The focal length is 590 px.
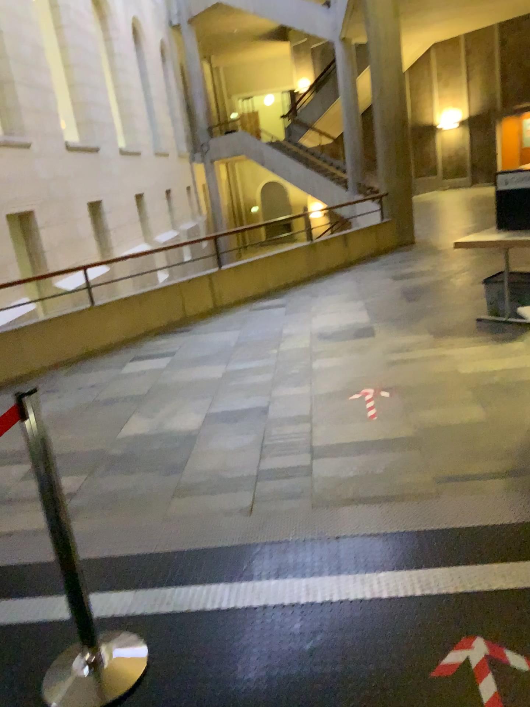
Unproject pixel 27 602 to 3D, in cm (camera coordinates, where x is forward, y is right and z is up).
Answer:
(243, -98, -106)

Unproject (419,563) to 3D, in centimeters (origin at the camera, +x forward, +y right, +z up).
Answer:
(230, 61, -85)

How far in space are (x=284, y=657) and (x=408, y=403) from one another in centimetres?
224

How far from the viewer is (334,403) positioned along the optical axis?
4.03 m

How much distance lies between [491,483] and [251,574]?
1.24 meters

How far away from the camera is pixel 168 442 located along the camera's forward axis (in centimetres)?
386

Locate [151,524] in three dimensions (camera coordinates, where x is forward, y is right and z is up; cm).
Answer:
(287, -55, -87)

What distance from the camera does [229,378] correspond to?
15.8 ft

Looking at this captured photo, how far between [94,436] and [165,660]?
7.73 ft

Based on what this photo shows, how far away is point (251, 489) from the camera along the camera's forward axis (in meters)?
3.11

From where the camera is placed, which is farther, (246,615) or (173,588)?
(173,588)

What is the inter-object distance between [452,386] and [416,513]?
157cm

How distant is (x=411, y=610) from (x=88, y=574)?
52.4 inches

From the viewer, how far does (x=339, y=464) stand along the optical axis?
3.23 metres

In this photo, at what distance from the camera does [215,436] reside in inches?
151

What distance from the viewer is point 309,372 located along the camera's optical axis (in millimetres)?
4633

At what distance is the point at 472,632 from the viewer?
190 centimetres

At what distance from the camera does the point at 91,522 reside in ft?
9.69

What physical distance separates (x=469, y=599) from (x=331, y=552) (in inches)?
23.5
